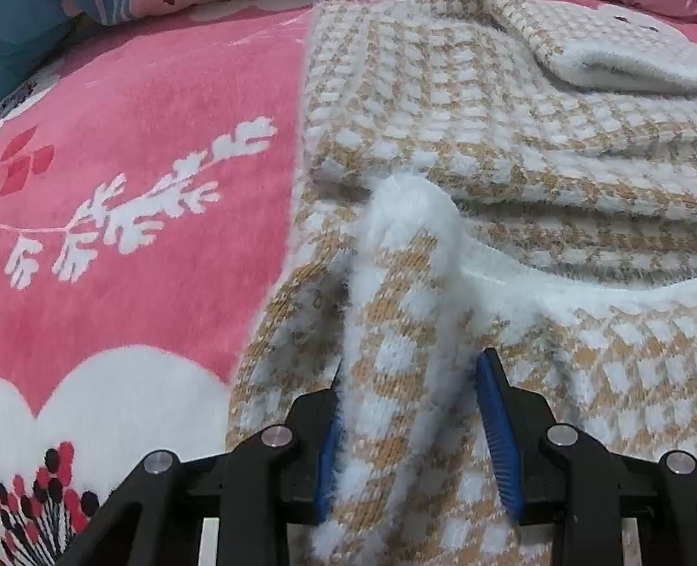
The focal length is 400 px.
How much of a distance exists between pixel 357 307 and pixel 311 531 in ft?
0.173

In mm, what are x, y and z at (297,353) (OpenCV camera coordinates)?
(-15, 19, 110)

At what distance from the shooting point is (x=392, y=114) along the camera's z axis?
13.4 centimetres

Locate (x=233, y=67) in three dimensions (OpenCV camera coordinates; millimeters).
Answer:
(-87, -149, 249)

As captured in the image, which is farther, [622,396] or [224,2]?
[224,2]

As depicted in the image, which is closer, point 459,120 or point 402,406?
point 402,406

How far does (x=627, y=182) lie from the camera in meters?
0.109

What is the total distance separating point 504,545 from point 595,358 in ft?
0.182

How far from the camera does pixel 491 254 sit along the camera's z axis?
0.118 meters

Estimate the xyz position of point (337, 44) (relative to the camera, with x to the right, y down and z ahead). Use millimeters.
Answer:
(-10, -121, 181)

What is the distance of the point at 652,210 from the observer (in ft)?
0.352

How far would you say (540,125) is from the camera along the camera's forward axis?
135 mm

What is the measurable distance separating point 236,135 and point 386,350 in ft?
0.528

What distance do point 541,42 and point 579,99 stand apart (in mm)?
43

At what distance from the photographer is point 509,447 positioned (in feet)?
0.247

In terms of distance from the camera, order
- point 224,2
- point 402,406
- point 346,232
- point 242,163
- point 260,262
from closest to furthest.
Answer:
1. point 402,406
2. point 346,232
3. point 260,262
4. point 242,163
5. point 224,2

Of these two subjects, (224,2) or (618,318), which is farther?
(224,2)

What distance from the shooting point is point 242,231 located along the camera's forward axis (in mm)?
164

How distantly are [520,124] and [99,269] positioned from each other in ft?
0.634

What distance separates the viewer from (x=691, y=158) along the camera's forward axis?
0.122m

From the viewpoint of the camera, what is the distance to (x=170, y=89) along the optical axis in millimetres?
244

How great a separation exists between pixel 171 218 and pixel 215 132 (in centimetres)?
6.2

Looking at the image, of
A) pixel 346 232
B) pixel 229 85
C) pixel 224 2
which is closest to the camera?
pixel 346 232
